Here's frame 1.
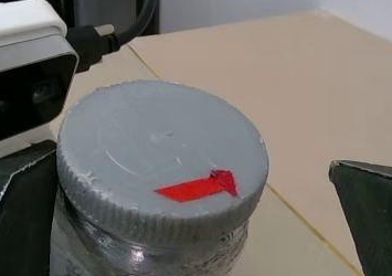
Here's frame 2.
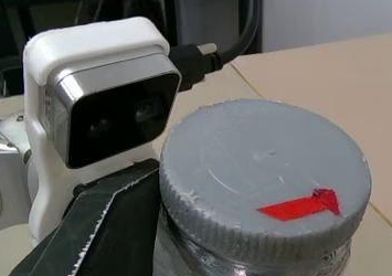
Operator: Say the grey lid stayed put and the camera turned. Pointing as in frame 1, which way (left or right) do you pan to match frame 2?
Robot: Left.
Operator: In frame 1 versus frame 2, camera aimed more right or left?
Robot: Right.
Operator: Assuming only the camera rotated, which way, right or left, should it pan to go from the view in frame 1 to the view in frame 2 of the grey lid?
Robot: Left.
